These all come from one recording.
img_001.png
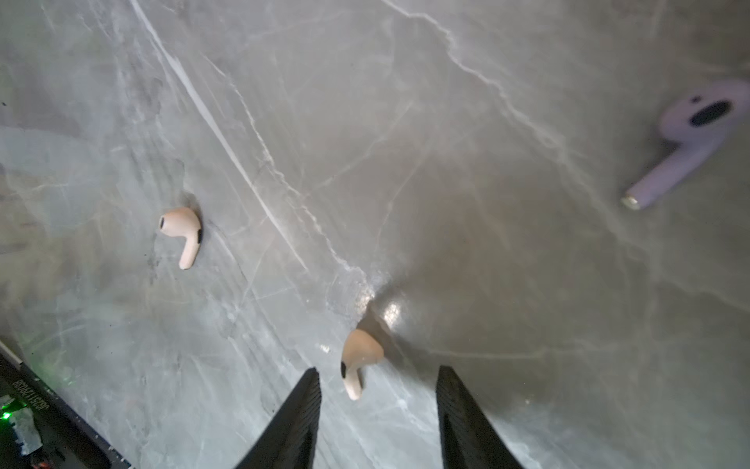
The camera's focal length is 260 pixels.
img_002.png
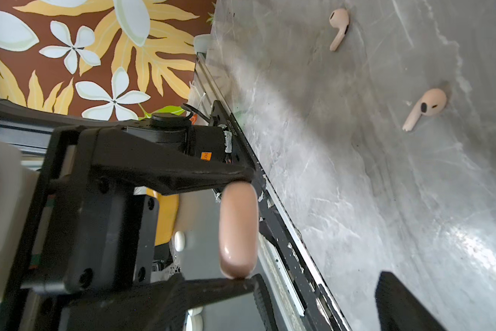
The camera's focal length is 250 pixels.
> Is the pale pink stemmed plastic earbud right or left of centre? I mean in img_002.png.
right
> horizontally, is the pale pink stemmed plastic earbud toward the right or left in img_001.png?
left
